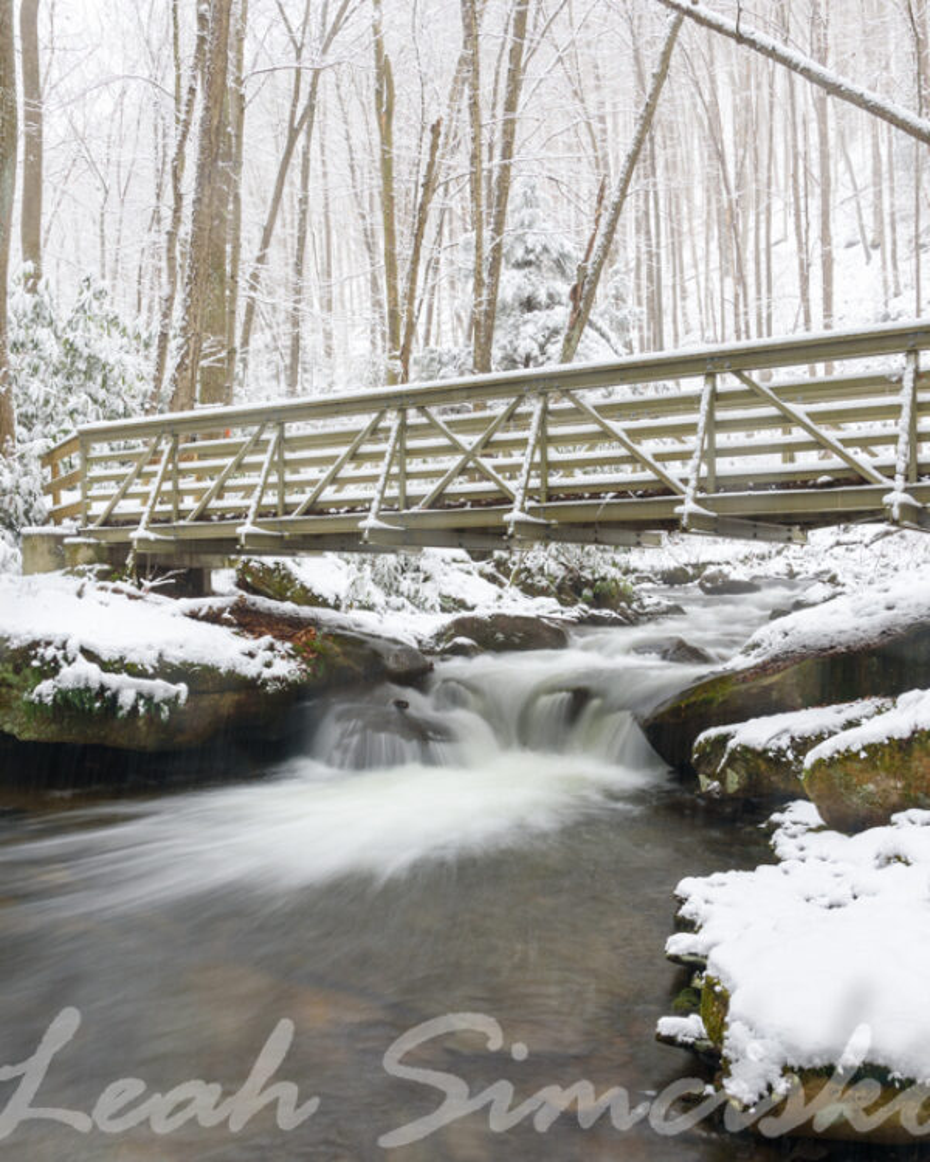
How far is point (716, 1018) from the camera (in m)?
3.727
